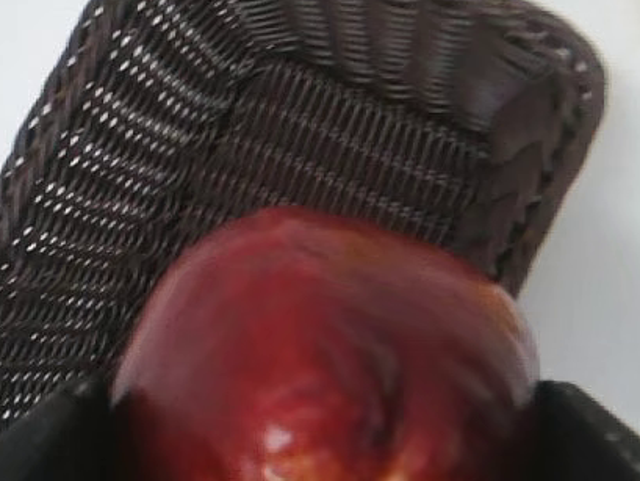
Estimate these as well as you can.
What's the distance from my viewpoint to the basket at [71, 191]?
Answer:
The basket at [71, 191] appears at a camera distance of 13.4 in.
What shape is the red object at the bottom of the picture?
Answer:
Rounded, roughly ball-shaped
what depth is the spot at pixel [35, 82] at
Answer:
In this image, the depth of the spot at pixel [35, 82] is roughly 16.3 in.
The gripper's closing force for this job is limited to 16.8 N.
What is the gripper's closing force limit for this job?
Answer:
The closing force limit is 16.8 N.
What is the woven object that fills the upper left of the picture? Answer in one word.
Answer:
Basket
Which of the spot at pixel [135, 282] and the apple at [327, 426] is at the greater distance from the camera?
Answer:
Comparing how far the spot at pixel [135, 282] and the apple at [327, 426] are from the camera, the farther is the spot at pixel [135, 282].
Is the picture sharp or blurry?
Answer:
The picture is rather blurry, especially on the red object close to the camera.
